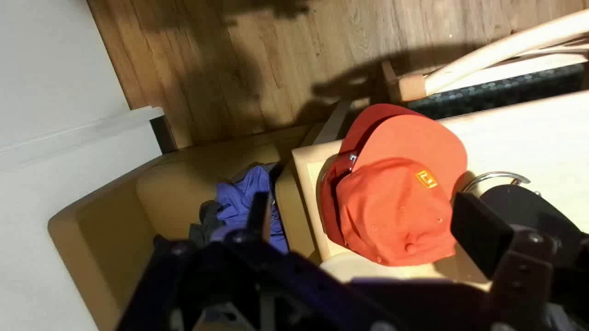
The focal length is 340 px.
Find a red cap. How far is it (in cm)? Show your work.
Position in the image: (395, 189)
Edges: (388, 265), (410, 115)
Apparent size = √((410 − 388)² + (265 − 115)²) = 152 px
True size ≈ 23.0 cm
Depth = focal length × true size ÷ apparent size = 340 × 23.0 ÷ 152 = 51.4 cm
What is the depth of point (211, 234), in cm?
96.7
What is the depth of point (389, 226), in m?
0.507
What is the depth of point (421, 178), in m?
0.509
